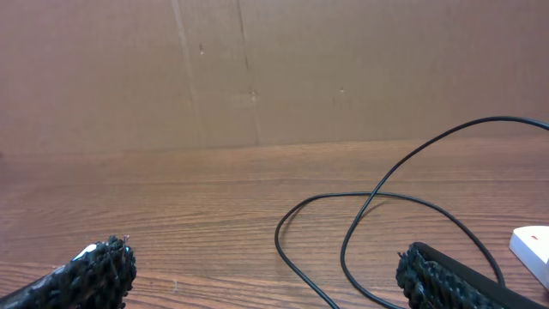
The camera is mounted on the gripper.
The fingertips would come level with the white power strip at (528,245) after a forward move of 5.7 inches.
To be in line with the white power strip at (528,245), the fingertips should slide 10.2 inches to the right.
